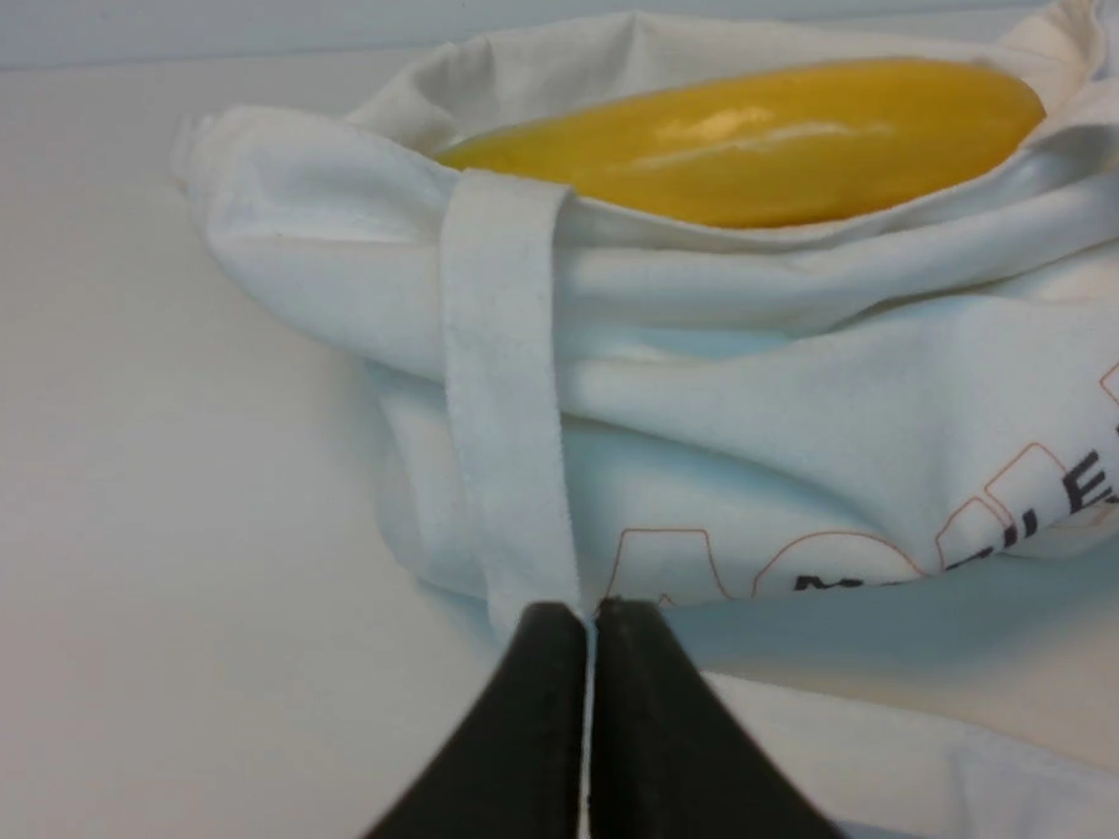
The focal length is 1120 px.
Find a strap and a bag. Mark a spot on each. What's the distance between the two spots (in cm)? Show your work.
Strap: at (497, 267), depth ≈ 21.3 cm
Bag: at (806, 409), depth ≈ 22.4 cm
Gap across the image ≈ 6.7 cm
Depth gap = 22.4 - 21.3 = 1.1 cm
Straight-line distance = √(gap across the image² + depth gap²) = √(6.7² + 1.1²) = 6.8 cm
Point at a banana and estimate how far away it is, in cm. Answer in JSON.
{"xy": [794, 146], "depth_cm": 24.4}
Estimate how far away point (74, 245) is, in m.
0.427
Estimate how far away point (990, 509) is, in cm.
22.9
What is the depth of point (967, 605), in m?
0.287
